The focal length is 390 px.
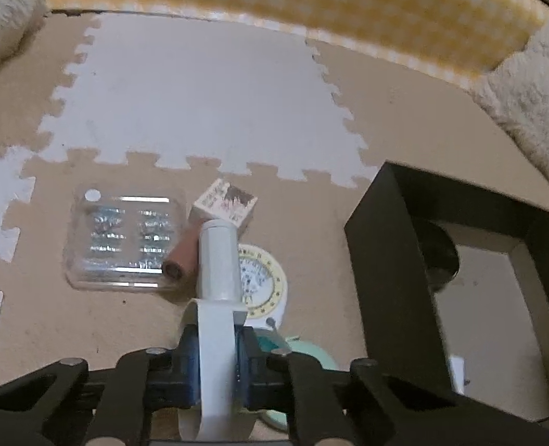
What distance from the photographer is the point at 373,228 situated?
0.808ft

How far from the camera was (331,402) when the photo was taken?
0.248 feet

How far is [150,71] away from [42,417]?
35.9 cm

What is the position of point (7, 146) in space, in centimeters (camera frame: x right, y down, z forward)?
(-20.3, -6.3, 24.4)

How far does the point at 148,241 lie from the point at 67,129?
5.07 inches

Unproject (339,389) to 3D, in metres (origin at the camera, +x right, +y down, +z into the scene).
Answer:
(0.017, 0.041, 0.089)

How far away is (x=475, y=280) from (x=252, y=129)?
23.4 centimetres

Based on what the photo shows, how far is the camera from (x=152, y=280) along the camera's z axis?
21.5 cm

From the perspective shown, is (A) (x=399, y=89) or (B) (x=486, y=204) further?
(A) (x=399, y=89)

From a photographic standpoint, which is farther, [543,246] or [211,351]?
[543,246]

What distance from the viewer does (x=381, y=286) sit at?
22.6cm

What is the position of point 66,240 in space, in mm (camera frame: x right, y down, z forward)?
(-127, 10, 214)

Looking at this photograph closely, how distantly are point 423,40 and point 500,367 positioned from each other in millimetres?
483

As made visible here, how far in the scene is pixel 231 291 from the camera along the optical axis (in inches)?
6.34

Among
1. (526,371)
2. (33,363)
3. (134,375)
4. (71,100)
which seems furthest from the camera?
(71,100)

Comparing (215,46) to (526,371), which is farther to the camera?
(215,46)

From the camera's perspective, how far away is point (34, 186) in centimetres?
23.0

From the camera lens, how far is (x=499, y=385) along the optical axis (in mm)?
241

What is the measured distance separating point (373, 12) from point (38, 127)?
1.496ft

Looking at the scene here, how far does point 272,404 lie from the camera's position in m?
0.094

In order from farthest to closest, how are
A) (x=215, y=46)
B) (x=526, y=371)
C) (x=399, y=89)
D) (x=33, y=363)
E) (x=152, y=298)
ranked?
1. (x=399, y=89)
2. (x=215, y=46)
3. (x=526, y=371)
4. (x=152, y=298)
5. (x=33, y=363)

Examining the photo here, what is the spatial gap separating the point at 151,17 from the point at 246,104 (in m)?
0.220

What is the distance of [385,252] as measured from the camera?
0.227 meters
